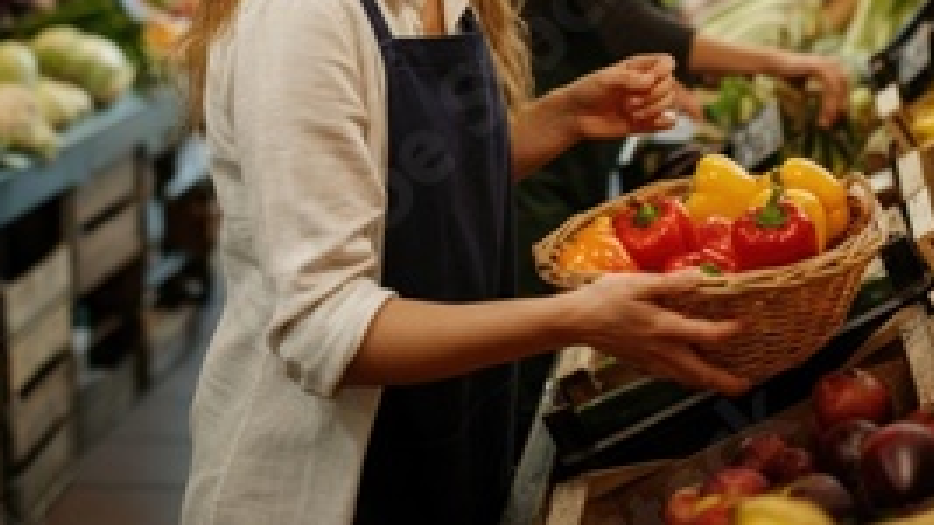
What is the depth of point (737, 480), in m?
2.188
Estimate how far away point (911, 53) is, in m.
3.951
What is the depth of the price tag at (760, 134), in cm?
341.0
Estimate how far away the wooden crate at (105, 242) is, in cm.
647.7
